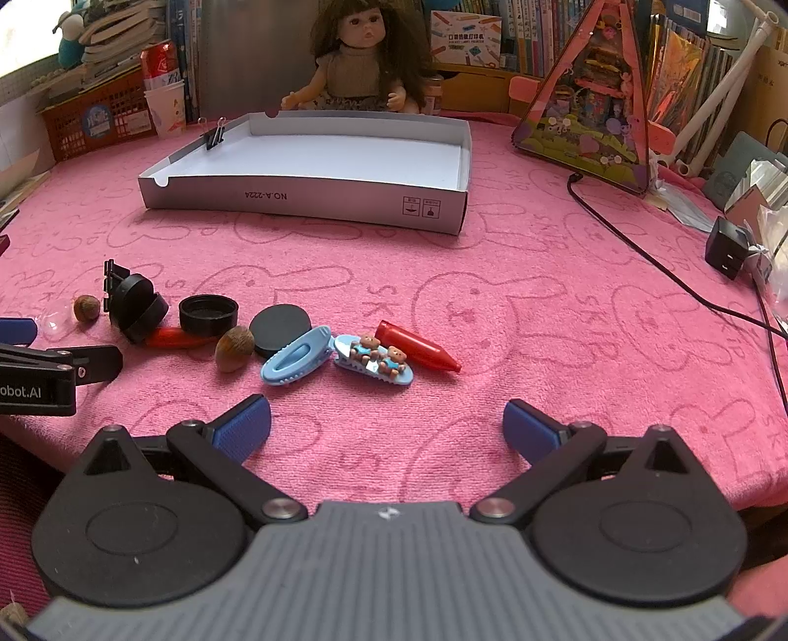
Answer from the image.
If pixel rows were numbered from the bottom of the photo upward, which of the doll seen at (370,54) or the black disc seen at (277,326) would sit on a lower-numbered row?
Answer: The black disc.
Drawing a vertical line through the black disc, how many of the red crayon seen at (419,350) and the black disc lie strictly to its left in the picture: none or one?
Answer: None.
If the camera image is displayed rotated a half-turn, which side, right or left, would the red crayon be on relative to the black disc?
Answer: Left.
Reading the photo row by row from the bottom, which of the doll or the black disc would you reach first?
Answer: The black disc.
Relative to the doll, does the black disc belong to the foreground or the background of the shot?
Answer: The foreground.
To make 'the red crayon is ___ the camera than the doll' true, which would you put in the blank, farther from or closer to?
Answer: Closer to.
